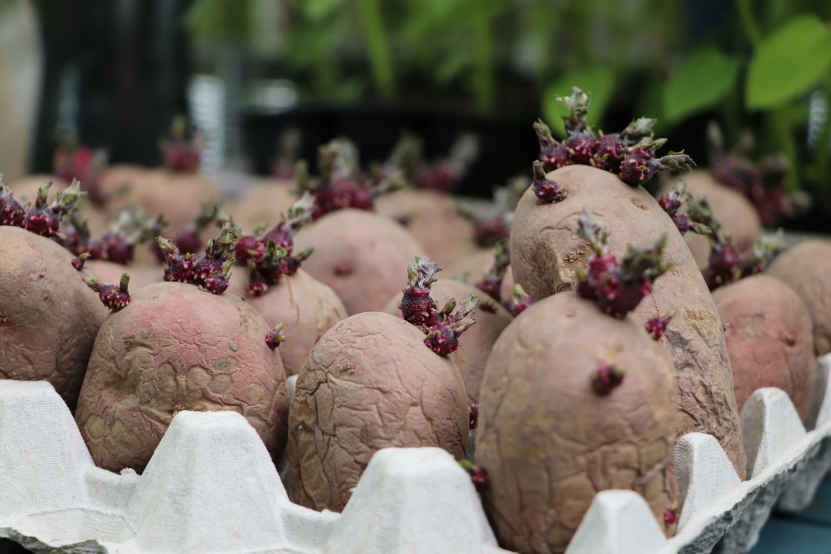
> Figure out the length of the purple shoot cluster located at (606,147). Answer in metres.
About 0.044 metres
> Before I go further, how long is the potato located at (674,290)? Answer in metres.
About 0.092 metres
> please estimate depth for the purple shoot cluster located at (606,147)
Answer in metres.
About 0.387 metres
